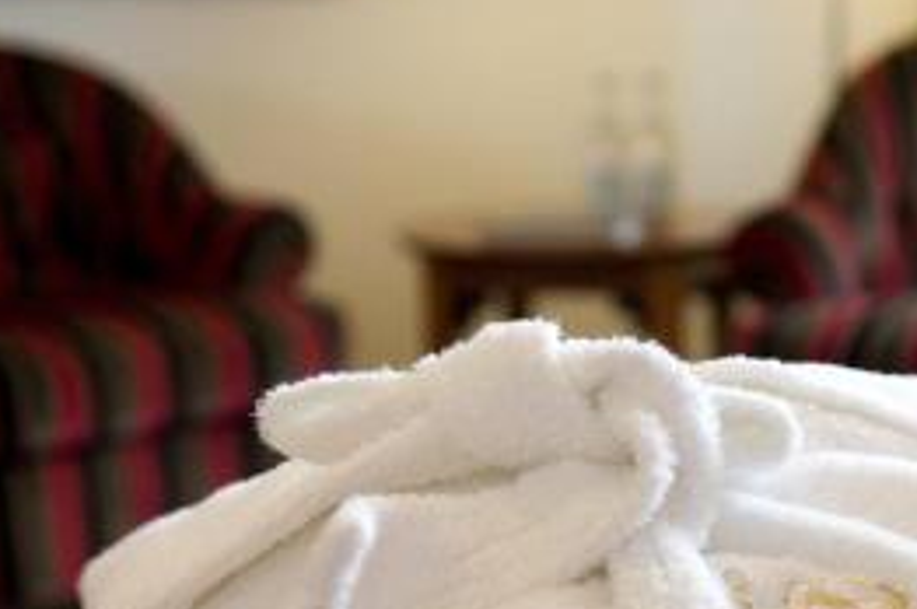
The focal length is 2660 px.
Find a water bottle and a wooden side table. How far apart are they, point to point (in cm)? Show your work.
Water bottle: pixel (607, 162), depth ≈ 363.3 cm
Wooden side table: pixel (568, 267), depth ≈ 337.7 cm
Difference in the image plane ≈ 17.2 cm
Depth difference = 363.3 - 337.7 = 25.6 cm
Total distance = sqrt(difference in the image plane^2 + depth difference^2) = sqrt(17.2^2 + 25.6^2) = 30.8 cm
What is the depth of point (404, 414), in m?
1.735
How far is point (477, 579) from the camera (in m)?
1.691
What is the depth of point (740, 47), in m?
4.172
